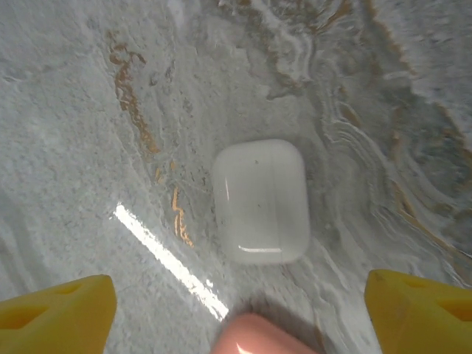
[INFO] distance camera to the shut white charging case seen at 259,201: 13 centimetres
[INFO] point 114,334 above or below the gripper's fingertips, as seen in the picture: below
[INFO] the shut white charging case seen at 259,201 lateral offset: right by 1 centimetre
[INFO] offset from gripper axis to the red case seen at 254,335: right by 1 centimetre, then down by 6 centimetres
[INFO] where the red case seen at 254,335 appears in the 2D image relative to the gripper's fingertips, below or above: below
